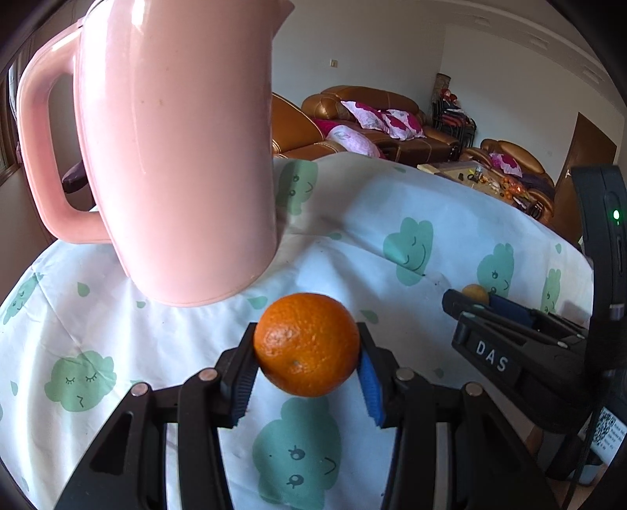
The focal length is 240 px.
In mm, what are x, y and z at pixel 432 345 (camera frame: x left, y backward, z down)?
(-88, -144, 53)

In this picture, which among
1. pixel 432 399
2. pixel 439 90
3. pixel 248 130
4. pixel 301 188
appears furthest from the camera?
pixel 439 90

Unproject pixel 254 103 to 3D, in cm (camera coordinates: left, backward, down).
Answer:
(2.8, -10.6, -9.0)

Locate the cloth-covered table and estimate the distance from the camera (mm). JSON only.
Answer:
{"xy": [392, 220], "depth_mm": 190}

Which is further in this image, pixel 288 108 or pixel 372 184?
pixel 288 108

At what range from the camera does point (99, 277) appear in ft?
0.478

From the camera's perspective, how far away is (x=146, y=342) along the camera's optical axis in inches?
5.02

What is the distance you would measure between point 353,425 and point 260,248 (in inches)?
5.17

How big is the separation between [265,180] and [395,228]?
11.1 cm

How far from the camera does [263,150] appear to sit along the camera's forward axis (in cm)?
13.8

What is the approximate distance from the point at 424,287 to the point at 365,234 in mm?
66

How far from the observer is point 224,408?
2.54 inches

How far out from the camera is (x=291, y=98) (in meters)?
1.949

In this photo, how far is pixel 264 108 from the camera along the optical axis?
0.119m

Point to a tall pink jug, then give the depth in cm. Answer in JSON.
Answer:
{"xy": [173, 149], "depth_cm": 9.1}

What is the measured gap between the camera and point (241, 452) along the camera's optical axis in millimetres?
89

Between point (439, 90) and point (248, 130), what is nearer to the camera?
point (248, 130)

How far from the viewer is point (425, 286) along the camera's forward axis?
0.575 ft

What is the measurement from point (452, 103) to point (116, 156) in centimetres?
432.3
